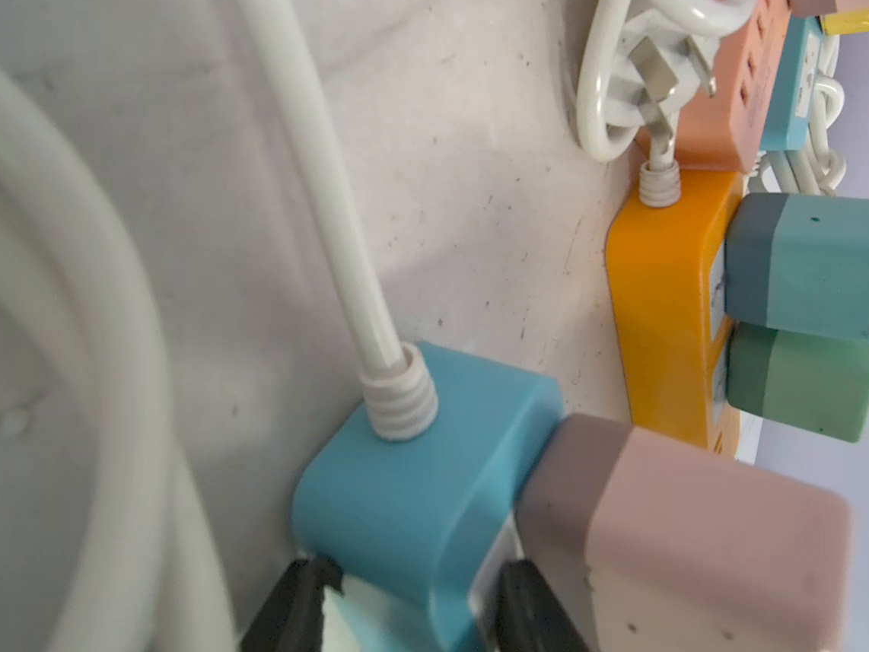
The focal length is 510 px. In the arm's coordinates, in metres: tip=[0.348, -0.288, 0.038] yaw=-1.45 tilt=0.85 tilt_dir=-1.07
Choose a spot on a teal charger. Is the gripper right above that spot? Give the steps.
Teal charger: pixel (812, 250)
Spot straight below the gripper: (418, 588)
Error right in the picture ≈ 0.142 m
Error up in the picture ≈ 0.050 m
Picture right, in the arm's axes = (cos(yaw), sin(yaw)) = (cos(-1.45), sin(-1.45)) = (0.121, -0.993)
Picture up, in the arm's axes = (-sin(yaw), cos(yaw)) = (0.993, 0.121)
Move = error right * picture right + error up * picture up = 0.142 * (0.121, -0.993) + 0.050 * (0.993, 0.121) = (0.067, -0.135) m
New position = tip + move = (0.348, -0.288) + (0.067, -0.135) = (0.415, -0.423) m
Distance to move = sqrt(0.067^2 + (-0.135)^2) = 0.151 m
Lined up (within 0.02 m)? 0.151 >= 0.02, so no
